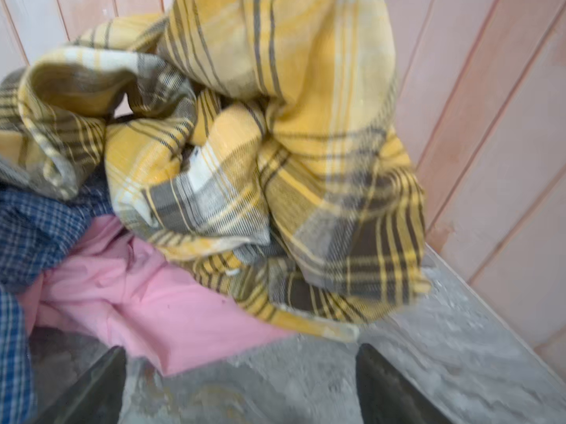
Can you see the yellow-and-grey plaid? True or false?
true
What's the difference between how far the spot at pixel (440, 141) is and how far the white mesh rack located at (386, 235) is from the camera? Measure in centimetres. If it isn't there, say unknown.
unknown
